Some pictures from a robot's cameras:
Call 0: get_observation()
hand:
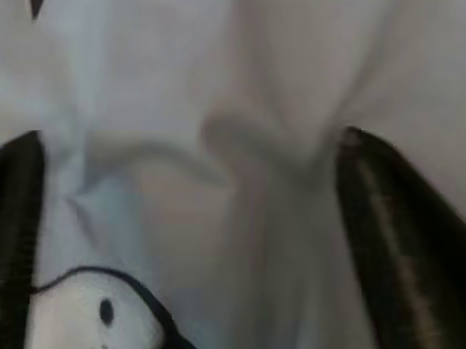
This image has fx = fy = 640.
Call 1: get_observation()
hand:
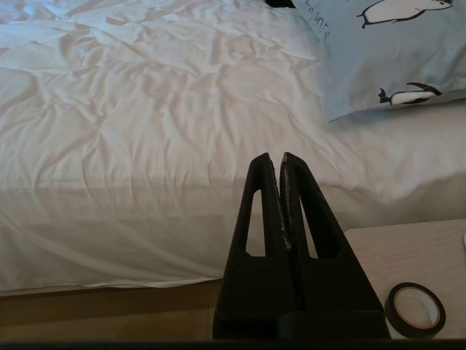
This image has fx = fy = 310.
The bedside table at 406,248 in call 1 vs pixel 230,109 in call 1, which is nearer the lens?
bedside table at 406,248 in call 1
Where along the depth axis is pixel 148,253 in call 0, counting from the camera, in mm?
128
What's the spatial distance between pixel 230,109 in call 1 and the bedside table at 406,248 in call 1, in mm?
317
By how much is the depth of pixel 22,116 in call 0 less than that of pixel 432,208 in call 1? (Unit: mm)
300
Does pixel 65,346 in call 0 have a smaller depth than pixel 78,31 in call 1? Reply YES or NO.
YES
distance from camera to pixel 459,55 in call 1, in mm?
384
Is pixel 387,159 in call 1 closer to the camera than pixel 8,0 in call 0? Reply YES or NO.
NO
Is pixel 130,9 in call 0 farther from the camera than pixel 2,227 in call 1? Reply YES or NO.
NO
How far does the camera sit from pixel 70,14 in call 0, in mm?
146
